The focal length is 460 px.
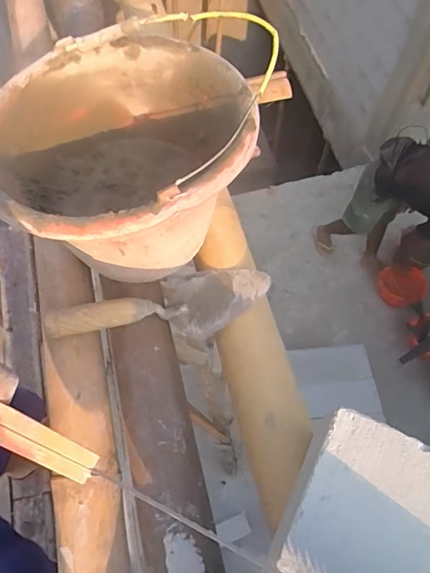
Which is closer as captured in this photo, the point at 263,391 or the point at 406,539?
the point at 406,539

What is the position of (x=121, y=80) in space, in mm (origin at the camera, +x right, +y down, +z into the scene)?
(-117, -257, 566)

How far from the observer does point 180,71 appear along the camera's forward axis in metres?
0.547

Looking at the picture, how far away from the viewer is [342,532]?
39.2 cm

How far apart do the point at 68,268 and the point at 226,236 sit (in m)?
0.218

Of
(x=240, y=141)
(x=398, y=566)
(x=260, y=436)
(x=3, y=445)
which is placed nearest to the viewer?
(x=3, y=445)

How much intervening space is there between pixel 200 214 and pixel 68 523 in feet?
1.169

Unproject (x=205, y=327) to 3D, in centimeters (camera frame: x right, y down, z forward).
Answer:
(-1.2, 5.1, 58.4)

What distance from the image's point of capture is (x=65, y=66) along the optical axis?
20.84 inches

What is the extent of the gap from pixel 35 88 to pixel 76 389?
0.353 metres

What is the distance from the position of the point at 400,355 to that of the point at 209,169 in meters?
2.613

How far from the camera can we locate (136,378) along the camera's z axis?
54.3 centimetres

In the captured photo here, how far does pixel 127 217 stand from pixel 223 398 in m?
1.543

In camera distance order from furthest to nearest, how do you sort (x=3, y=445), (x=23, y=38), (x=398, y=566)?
(x=23, y=38) → (x=398, y=566) → (x=3, y=445)

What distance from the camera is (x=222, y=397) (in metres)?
1.859

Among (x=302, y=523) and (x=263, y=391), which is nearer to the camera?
(x=302, y=523)

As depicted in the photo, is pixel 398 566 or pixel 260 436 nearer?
pixel 398 566

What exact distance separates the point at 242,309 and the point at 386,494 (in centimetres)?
26.6

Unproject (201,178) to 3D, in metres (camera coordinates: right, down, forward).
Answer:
(-0.013, -0.101, 0.431)

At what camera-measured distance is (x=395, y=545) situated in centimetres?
38.8

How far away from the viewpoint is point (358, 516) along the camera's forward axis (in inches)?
15.63

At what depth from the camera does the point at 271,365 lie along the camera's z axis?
0.559 meters

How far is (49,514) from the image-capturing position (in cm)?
106.4
